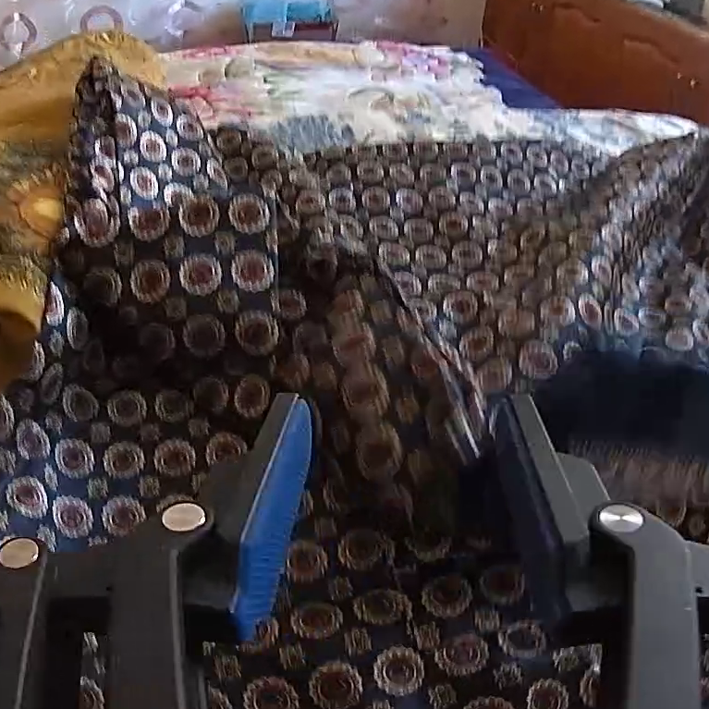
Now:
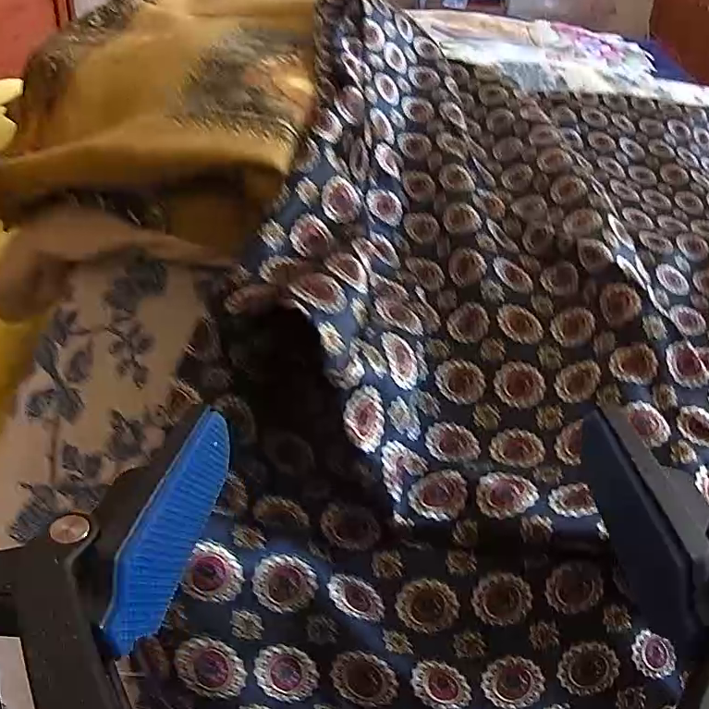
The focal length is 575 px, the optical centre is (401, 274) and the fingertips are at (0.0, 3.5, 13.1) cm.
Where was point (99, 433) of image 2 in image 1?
out of view
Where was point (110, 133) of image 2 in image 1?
out of view
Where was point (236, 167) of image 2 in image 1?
out of view
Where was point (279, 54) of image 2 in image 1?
[34, 171]
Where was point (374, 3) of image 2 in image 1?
[126, 95]
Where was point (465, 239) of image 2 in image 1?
[223, 332]
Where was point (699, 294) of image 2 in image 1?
[464, 358]
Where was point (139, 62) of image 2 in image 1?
out of view
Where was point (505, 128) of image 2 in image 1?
[274, 193]
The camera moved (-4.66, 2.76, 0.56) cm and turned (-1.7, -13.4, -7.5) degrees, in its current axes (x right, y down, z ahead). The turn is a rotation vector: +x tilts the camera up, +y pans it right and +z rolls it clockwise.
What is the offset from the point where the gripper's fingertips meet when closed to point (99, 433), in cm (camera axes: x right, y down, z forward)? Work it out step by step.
In image 1: out of view, so can't triangulate
Estimated depth ≈ 15.7 cm
Right of the camera ≈ -9.5 cm
Down from the camera ≈ 5.0 cm
Offset = (right, down, depth) − fingertips = (-9.5, 5.0, 15.7) − (0.0, 3.5, 13.1) = (-9.5, 1.5, 2.6) cm
Would closing now pinch that exact spot? no
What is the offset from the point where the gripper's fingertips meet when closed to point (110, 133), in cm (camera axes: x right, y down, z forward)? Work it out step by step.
In image 1: out of view, so can't triangulate
Estimated depth ≈ 17.8 cm
Right of the camera ≈ -10.2 cm
Down from the camera ≈ -4.9 cm
Offset = (right, down, depth) − fingertips = (-10.2, -4.9, 17.8) − (0.0, 3.5, 13.1) = (-10.2, -8.4, 4.7) cm
Would closing now pinch that exact spot? no
